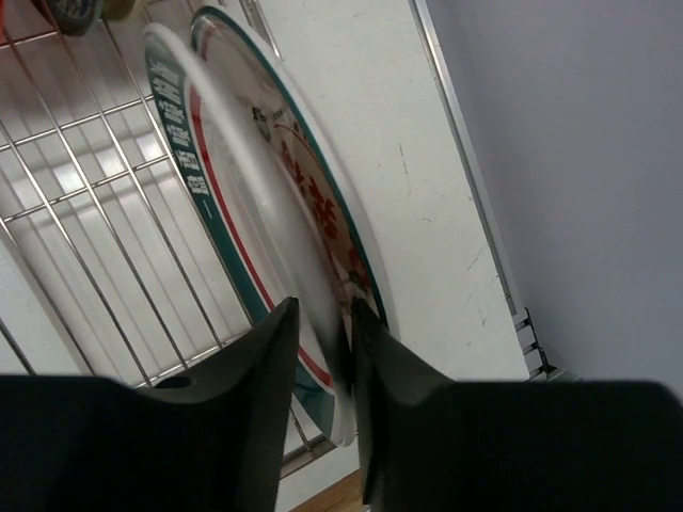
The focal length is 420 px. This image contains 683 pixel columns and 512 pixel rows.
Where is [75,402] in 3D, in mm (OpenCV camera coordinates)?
(-21, 11, 33)

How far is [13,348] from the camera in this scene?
28.9cm

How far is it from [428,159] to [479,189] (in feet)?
0.222

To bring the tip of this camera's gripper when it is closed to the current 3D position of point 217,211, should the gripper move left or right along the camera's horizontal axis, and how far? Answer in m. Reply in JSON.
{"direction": "left", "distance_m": 0.072}

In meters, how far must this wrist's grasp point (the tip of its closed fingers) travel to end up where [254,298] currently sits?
0.139

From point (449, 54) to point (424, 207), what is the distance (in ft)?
0.467

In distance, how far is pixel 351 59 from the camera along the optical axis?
34.1 cm

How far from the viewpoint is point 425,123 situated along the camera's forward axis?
1.205 feet

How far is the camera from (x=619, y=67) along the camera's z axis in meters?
0.274

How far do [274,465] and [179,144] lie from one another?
194 mm

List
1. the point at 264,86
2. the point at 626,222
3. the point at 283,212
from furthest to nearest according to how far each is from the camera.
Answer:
the point at 626,222, the point at 264,86, the point at 283,212

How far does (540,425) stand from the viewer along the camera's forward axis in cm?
3.2

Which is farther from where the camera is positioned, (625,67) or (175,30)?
(175,30)

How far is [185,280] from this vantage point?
0.309m

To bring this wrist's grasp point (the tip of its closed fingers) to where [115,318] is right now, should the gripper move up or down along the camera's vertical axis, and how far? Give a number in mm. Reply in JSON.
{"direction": "down", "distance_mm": 24}

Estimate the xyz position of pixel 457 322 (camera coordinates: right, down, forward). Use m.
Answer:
(0.110, 0.058, 0.399)

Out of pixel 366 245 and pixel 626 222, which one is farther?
pixel 626 222

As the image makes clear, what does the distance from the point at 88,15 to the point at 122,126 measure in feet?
0.275

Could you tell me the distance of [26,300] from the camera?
289mm

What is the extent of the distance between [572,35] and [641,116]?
7.4cm

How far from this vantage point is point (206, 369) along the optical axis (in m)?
0.083

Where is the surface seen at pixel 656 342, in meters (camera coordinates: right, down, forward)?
(0.255, 0.065, 0.335)

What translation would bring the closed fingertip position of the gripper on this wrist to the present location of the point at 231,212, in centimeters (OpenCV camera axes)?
(-6.0, -4.6, 10.1)

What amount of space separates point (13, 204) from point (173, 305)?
4.91 inches

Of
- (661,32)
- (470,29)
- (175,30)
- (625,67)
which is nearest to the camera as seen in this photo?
(661,32)

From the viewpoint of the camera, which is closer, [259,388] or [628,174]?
[259,388]

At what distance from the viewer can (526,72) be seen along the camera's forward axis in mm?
328
